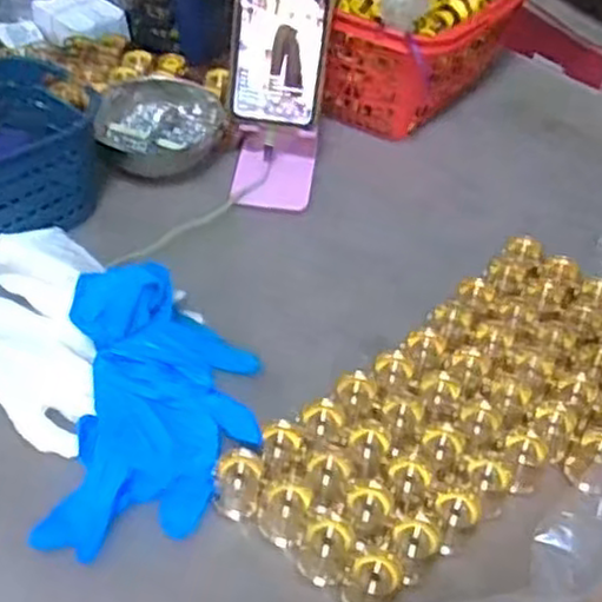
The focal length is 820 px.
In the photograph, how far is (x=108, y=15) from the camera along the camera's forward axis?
81.9 cm

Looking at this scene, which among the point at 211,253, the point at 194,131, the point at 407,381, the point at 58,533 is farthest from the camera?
the point at 194,131

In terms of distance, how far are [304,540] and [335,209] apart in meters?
0.329

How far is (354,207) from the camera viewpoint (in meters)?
0.709

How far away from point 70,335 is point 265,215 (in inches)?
8.06

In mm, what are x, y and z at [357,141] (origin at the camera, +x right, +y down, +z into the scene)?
(52, -145, 751)

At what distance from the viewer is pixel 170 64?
0.784 m

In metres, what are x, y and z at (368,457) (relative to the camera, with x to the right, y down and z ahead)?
(0.041, 0.095, 0.494)

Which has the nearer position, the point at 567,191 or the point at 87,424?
the point at 87,424

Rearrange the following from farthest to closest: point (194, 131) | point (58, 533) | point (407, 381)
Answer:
point (194, 131) → point (407, 381) → point (58, 533)

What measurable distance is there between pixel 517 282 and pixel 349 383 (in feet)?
0.543

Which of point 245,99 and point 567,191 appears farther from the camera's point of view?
point 567,191

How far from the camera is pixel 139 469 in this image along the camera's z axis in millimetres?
470

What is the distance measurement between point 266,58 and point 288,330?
226mm

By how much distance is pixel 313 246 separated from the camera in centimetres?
67.8

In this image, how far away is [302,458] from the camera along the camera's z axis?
1.590 feet

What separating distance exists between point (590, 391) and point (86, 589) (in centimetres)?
33.1

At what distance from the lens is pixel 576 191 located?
2.464 ft

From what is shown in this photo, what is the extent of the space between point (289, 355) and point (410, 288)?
0.138 metres

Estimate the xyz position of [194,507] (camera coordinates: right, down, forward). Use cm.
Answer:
(-6.1, 11.8, 46.9)

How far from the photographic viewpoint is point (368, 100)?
2.409 ft

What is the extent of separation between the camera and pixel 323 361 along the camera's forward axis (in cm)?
58.7

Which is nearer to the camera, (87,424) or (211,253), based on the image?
(87,424)
